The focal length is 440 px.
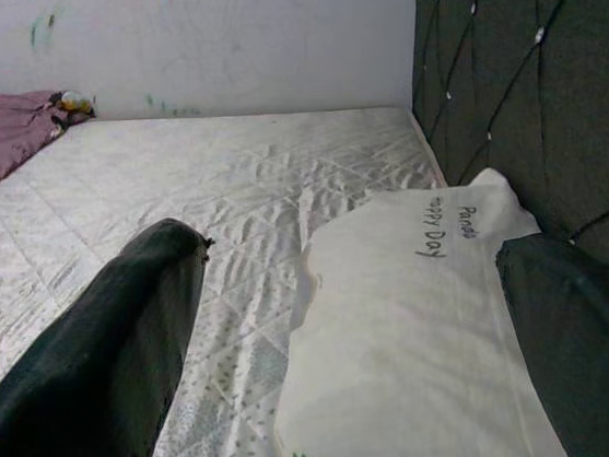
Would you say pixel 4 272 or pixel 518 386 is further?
pixel 4 272

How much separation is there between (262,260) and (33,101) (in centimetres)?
115.5

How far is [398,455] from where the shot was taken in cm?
32.5

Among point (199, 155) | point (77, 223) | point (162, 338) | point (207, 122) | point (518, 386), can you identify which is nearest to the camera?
point (162, 338)

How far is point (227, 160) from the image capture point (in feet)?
3.85

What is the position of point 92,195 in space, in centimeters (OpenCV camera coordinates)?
(-49.9, -7.8, 106.4)

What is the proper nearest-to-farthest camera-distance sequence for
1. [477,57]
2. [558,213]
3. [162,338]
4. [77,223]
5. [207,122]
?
[162,338]
[558,213]
[477,57]
[77,223]
[207,122]

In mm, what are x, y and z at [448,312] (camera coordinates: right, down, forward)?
(135, 78, 412)

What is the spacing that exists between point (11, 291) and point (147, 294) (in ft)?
2.83

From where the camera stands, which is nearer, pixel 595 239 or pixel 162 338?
pixel 162 338

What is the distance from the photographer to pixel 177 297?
8.3cm

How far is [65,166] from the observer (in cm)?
121.4

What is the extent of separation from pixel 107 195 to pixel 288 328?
623mm

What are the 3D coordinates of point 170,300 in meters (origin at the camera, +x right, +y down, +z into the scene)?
(-0.024, 0.013, 0.079)

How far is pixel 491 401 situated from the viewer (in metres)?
0.34

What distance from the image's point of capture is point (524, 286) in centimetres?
9.2

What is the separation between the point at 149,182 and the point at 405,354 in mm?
881

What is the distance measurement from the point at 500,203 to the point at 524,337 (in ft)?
1.70

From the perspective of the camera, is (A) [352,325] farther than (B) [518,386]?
Yes

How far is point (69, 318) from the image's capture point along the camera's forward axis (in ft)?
0.21

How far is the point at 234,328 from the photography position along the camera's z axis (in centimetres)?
67.2

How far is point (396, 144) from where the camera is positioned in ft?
3.82
